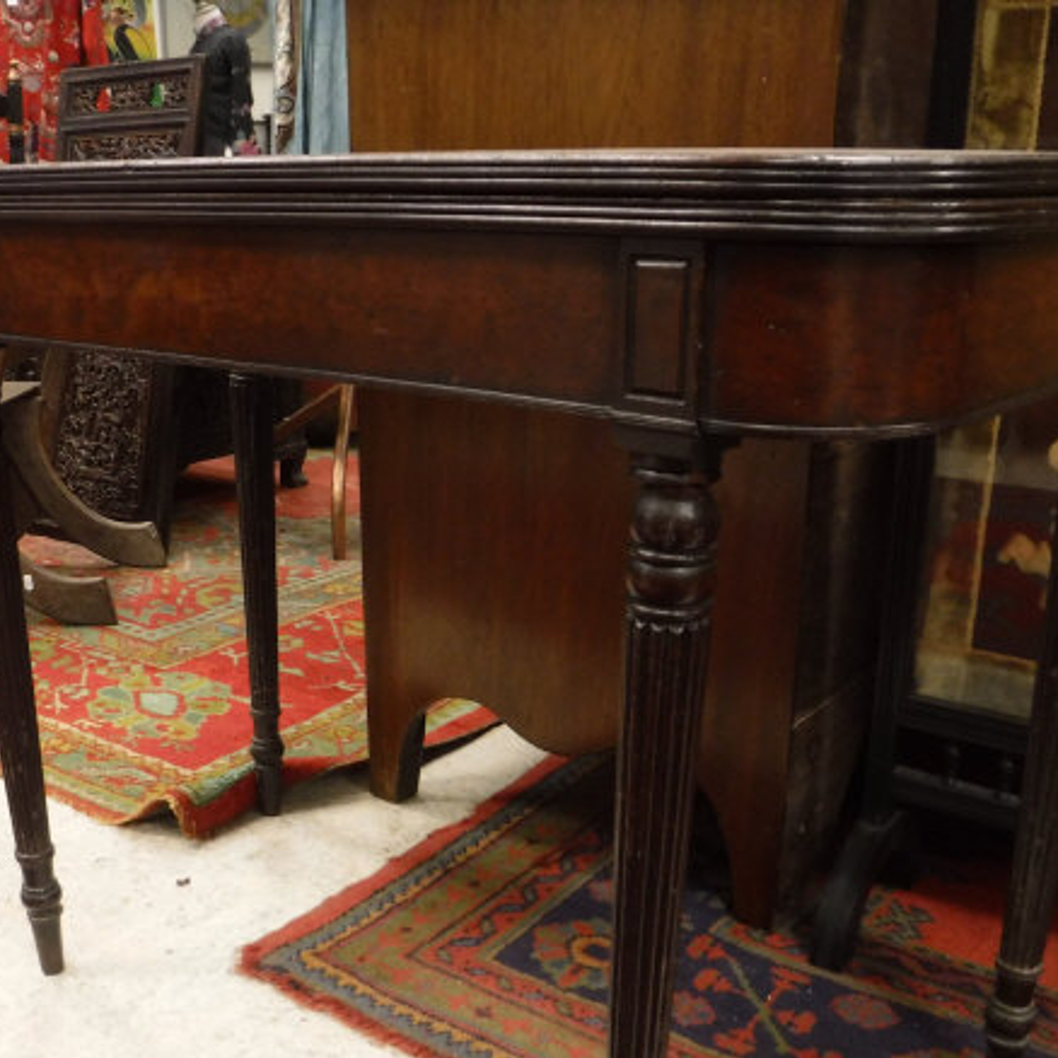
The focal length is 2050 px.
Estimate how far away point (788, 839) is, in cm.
205.8
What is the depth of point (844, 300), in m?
1.431
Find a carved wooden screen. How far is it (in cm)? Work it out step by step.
Location: (121, 385)
Edges: (107, 515), (131, 66)
Size in the image = √((131 - 107)² + (515 - 66)²) = 450 px
True size ≈ 72.7 cm
Depth = focal length · true size / size in the image = 2050 · 72.7 / 450 = 331.2 cm
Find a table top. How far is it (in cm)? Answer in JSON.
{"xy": [580, 276], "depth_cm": 148.9}
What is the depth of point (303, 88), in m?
4.135
